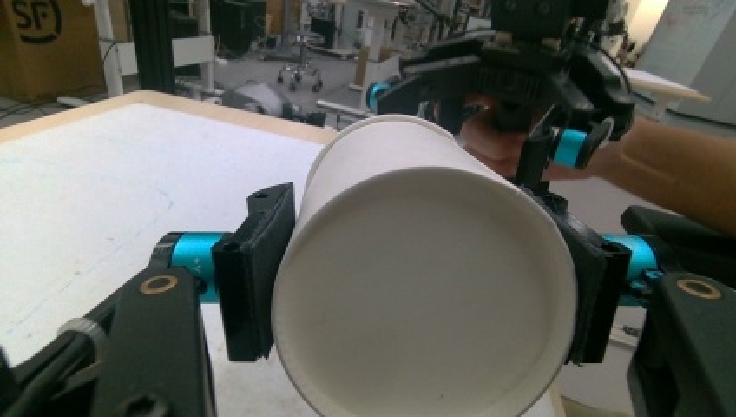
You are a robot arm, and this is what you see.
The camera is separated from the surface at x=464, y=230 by 7 centimetres.
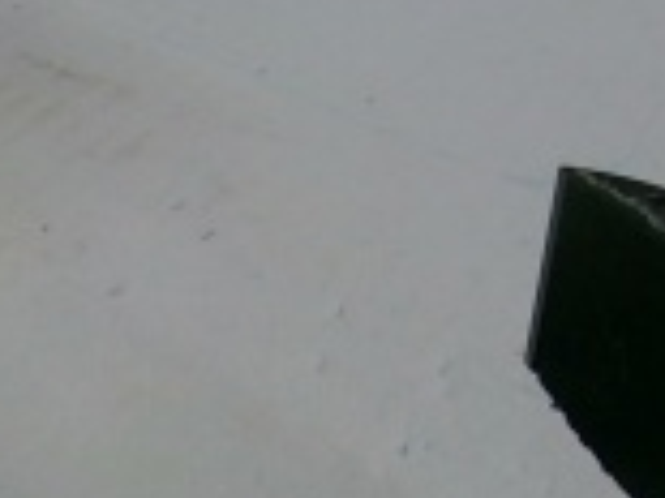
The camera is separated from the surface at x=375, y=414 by 21 centimetres.
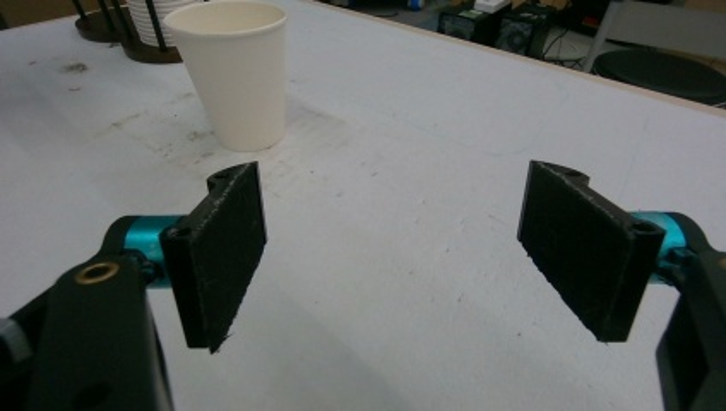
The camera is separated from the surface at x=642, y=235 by 7 centimetres.
